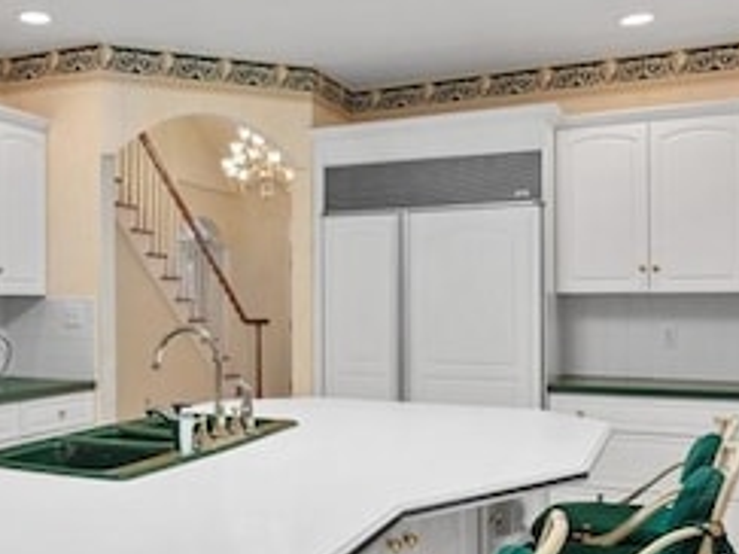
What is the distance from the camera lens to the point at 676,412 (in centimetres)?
462

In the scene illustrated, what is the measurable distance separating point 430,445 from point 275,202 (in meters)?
6.61

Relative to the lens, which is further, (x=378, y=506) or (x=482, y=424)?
(x=482, y=424)

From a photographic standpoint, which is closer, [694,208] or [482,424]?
[482,424]

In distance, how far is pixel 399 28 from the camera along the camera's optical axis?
4556mm

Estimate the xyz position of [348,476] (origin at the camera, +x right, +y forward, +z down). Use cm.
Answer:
(-6, 219, 48)

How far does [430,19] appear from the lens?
4.43 m

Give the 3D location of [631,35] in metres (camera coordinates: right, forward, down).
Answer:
(1.25, 4.84, -1.19)

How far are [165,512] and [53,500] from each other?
0.27 m

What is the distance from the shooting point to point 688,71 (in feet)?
16.9

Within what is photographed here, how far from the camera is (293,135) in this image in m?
5.13

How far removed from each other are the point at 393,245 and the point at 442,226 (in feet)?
0.91

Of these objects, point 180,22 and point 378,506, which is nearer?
point 378,506

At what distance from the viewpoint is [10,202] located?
4344mm

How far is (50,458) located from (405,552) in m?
0.97

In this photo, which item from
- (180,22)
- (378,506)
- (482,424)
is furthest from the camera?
(180,22)

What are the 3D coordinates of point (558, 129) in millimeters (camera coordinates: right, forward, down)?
(952, 5074, -772)

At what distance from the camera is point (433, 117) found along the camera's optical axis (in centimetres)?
527

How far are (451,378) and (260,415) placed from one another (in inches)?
70.8

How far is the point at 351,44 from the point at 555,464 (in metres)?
2.96

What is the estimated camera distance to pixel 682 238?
4884 mm

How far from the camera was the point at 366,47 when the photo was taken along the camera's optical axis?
15.9 ft

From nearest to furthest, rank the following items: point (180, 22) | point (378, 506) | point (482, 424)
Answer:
point (378, 506) → point (482, 424) → point (180, 22)
